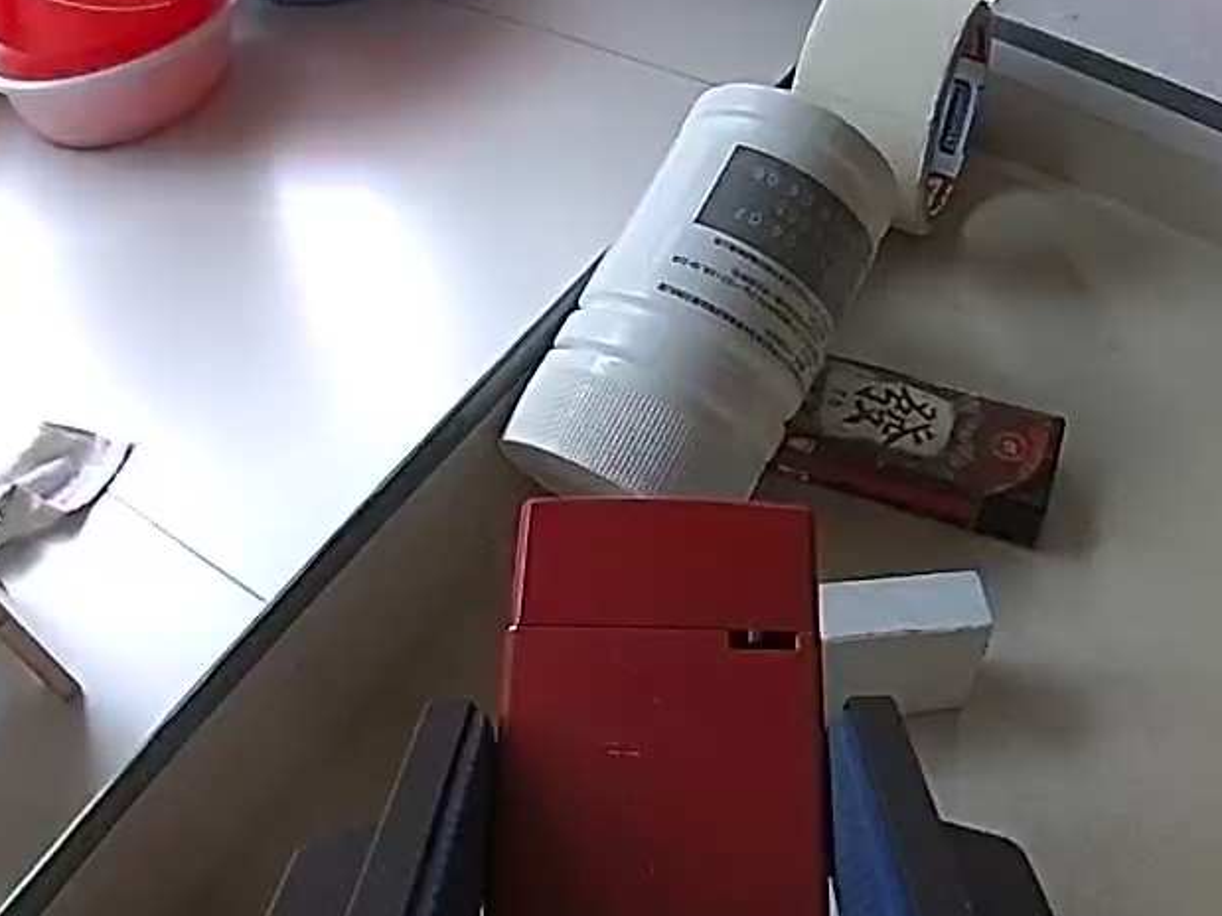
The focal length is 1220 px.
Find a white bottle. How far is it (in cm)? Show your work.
Location: (668, 389)
Edge pixels: (607, 251), (813, 371)
Apparent size = sqrt((813 - 607)^2 + (371 - 251)^2) = 238 px
Actual size: about 3.6 cm
Depth = focal length * actual size / apparent size = 1220 * 3.6 / 238 = 18.5 cm
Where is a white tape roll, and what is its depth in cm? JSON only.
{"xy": [899, 60], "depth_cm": 22.0}
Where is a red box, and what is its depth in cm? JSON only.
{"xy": [658, 834], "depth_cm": 11.2}
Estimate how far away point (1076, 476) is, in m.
0.211
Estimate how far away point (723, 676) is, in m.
0.121
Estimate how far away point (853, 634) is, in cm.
16.3
